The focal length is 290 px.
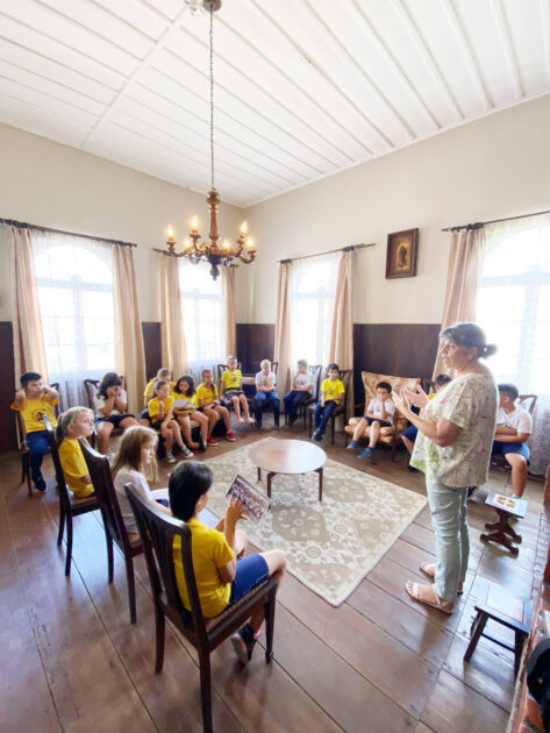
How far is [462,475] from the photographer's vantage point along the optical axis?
54.0 inches

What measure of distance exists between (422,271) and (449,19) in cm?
206

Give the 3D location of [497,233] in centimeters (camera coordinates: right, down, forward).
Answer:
(227, -136, 300)

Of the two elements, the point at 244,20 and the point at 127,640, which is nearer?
the point at 127,640

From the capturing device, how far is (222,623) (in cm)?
112

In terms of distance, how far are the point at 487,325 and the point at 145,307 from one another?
440cm

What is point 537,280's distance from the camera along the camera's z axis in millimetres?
2846

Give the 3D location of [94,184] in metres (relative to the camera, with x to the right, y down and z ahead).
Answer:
(-2.32, -2.34, 3.78)

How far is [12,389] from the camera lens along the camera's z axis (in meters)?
3.29

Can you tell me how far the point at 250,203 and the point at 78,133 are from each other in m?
2.70

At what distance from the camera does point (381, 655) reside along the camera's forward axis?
137 cm

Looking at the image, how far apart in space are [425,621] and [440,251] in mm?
3440

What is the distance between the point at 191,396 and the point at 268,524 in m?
1.98

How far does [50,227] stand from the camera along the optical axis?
3494 millimetres

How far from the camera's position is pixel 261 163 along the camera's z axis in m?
3.93

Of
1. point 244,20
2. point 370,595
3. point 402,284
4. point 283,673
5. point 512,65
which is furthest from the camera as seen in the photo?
point 402,284

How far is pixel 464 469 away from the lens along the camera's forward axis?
4.47 ft

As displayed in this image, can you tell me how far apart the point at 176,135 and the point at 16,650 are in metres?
4.39

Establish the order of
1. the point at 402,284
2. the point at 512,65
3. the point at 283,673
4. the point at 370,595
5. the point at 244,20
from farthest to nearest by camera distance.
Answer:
the point at 402,284 > the point at 512,65 > the point at 244,20 > the point at 370,595 > the point at 283,673

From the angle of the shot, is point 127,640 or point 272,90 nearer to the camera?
point 127,640

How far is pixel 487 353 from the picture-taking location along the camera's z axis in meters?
1.39

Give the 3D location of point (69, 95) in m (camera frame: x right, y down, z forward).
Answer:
(-1.93, -2.53, 2.75)

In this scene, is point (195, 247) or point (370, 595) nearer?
point (370, 595)
